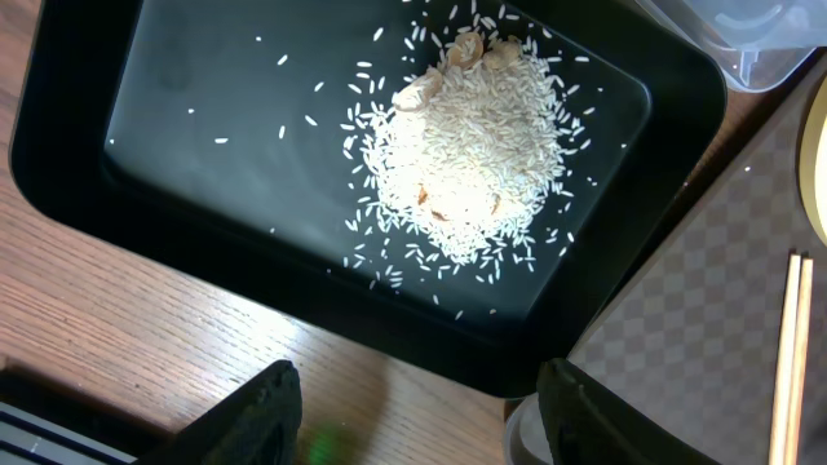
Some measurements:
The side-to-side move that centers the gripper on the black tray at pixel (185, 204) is 12.3 cm to the left.
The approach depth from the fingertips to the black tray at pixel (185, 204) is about 13.6 cm.
